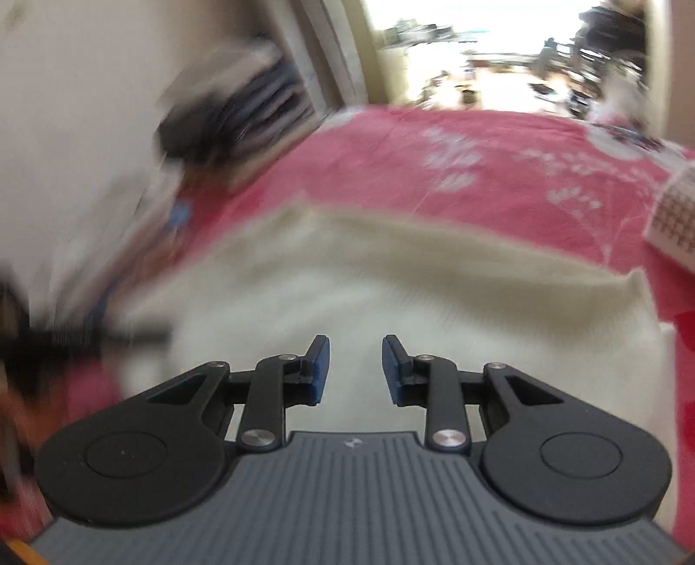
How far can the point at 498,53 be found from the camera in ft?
6.92

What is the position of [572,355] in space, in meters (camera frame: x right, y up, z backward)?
(0.132, -0.046, -0.162)

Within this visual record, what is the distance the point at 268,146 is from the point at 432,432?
1.851 ft

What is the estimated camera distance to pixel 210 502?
3.9 cm

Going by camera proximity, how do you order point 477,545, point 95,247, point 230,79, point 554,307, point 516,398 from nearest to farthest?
point 477,545 < point 516,398 < point 554,307 < point 95,247 < point 230,79

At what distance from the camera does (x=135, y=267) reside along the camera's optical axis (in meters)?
0.35

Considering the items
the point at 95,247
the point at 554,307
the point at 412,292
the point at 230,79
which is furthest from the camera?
the point at 230,79

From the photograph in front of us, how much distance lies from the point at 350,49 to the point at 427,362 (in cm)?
199.5

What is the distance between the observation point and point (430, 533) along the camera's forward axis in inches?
1.37

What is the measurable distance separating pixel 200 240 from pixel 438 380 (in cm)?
43.9

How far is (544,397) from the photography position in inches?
2.72

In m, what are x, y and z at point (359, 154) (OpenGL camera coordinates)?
(0.006, 0.195, -0.482)

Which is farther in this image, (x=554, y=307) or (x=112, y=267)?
(x=112, y=267)

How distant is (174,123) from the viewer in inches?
17.61

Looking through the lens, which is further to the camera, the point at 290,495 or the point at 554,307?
the point at 554,307

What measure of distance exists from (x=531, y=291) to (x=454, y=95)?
256.3cm

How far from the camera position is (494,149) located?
1.297 ft

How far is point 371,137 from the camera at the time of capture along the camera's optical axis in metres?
0.52

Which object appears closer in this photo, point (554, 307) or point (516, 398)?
point (516, 398)

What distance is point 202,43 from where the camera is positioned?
3.743 ft

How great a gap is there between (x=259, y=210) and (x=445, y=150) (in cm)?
27.9

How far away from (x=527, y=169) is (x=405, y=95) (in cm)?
202.3

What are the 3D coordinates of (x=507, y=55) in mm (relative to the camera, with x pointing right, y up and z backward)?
(1312, 1935, -2077)
